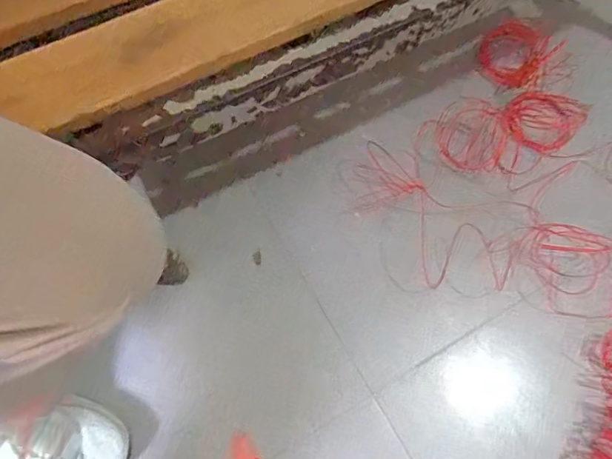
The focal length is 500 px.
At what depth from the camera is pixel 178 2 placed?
448 millimetres

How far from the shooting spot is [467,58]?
96.5cm

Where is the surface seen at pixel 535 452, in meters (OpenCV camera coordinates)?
(0.328, 0.320, 0.721)

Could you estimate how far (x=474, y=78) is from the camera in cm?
90.1

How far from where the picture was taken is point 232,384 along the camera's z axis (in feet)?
2.44

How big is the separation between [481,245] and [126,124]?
0.58 metres

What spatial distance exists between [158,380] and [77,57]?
1.577 feet

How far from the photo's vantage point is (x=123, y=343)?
741 millimetres

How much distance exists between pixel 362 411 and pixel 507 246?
0.34 meters

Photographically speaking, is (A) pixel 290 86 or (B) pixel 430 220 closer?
(A) pixel 290 86

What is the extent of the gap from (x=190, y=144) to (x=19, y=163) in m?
0.16

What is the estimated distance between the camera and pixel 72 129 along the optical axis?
0.42m

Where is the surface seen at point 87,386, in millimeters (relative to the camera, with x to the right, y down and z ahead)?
(-311, 224, 718)

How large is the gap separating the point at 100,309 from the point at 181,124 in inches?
6.92

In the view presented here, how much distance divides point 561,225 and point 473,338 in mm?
224

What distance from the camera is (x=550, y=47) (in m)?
0.98

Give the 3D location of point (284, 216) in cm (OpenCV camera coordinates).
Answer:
(-3.4, -2.1, 81.7)

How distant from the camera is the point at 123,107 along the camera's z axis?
43.2cm

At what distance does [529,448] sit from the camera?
72.4 centimetres

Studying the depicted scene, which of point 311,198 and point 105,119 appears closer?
point 105,119
